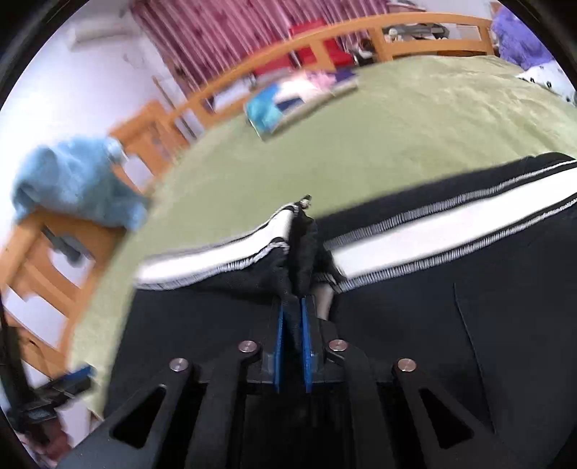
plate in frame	No.
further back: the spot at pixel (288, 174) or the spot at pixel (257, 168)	The spot at pixel (257, 168).
